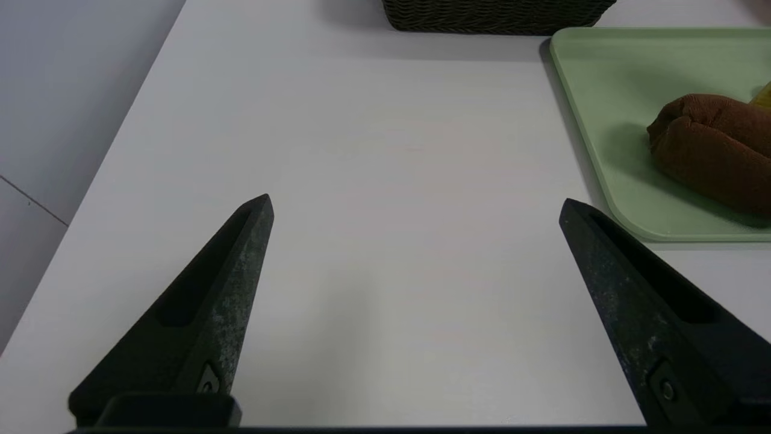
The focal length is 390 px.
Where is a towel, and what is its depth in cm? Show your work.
Pixel: (717, 147)
Endpoints: (703, 195), (727, 97)
Size in pixels = sqrt((727 - 703)^2 + (195 - 97)^2) = 101 px
True size ≈ 7.3 cm
Distance = focal length * true size / size in pixels = 390 * 7.3 / 101 = 28.2 cm
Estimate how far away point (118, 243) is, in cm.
29.3
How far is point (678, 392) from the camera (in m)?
0.074
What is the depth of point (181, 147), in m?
0.346
